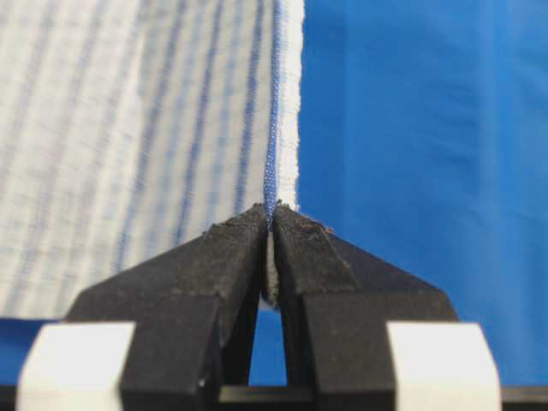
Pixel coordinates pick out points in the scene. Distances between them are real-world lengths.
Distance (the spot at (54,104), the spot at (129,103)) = 3.7cm
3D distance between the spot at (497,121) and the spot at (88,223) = 20.5cm
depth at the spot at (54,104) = 27.2cm
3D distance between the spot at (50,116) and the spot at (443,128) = 19.5cm
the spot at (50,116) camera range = 27.0cm
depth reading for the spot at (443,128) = 26.9cm
